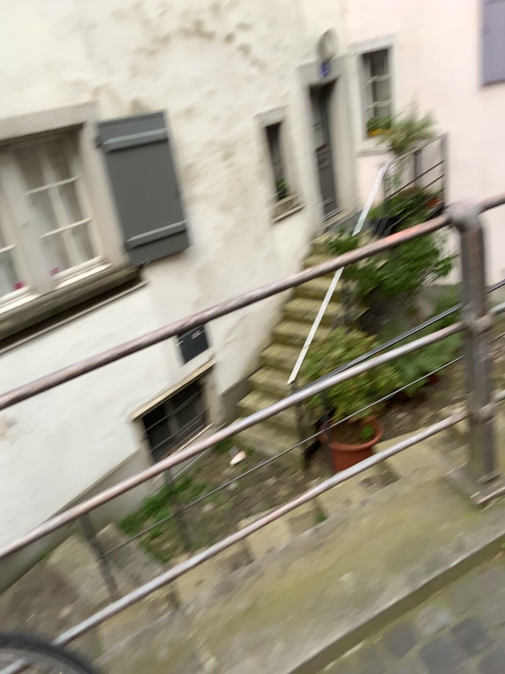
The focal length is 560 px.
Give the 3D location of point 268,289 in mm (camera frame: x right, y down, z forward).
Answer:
(37, -113, 1392)

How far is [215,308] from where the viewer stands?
1.39 m

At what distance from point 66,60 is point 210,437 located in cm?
383

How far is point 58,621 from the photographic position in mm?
3877

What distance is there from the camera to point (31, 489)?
438cm

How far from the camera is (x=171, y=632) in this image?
163cm

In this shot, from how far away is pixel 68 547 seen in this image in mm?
4492

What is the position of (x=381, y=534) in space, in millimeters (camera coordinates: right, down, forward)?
(411, 639, 1790)

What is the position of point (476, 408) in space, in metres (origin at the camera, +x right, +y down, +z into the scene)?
(0.69, 0.23, 1.72)

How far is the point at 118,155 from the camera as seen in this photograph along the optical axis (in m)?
4.57

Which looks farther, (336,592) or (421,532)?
(421,532)

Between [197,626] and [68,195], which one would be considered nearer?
[197,626]

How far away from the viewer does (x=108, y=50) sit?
176 inches

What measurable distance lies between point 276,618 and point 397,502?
0.56m

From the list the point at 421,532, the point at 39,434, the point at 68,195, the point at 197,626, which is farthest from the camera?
the point at 68,195

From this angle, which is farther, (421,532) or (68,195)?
(68,195)

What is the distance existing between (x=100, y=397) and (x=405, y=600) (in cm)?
368

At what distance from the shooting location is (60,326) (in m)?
4.48

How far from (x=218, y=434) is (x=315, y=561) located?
0.64 m

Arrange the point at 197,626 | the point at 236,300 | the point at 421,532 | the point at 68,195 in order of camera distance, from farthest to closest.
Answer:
the point at 68,195
the point at 421,532
the point at 197,626
the point at 236,300

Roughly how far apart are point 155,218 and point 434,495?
378 cm

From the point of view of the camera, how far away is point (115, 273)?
4715 mm

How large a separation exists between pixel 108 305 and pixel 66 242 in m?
0.63
